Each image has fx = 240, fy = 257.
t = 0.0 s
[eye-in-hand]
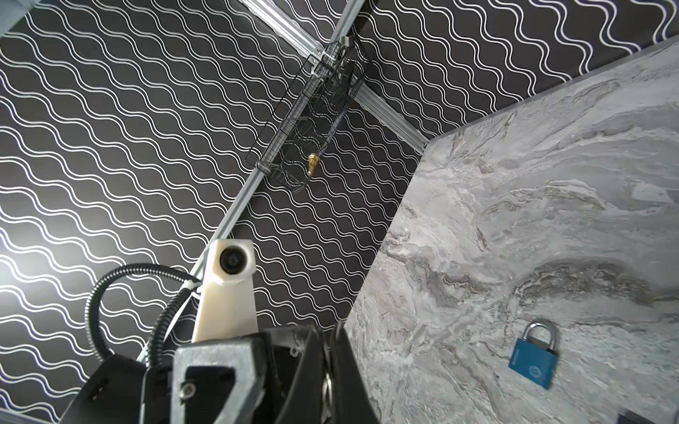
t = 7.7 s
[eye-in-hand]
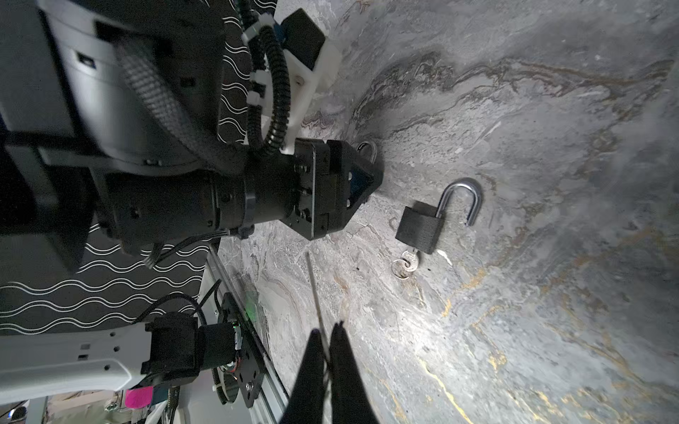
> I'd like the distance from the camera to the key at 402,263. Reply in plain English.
Depth: 209 mm.
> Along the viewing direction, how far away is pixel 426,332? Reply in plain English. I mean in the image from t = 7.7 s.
186 mm.
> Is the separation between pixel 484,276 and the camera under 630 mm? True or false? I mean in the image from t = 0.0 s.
True
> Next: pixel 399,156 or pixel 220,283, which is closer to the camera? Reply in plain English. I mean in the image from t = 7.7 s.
Pixel 399,156.
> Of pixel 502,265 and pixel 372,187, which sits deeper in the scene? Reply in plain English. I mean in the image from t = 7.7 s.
Farther: pixel 372,187
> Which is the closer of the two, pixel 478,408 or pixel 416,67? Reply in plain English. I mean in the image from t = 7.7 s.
That's pixel 478,408.
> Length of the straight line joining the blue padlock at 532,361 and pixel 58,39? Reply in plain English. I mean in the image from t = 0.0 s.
I'd say 969 mm.
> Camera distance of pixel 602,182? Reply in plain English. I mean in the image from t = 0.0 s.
Looks like 301 mm.
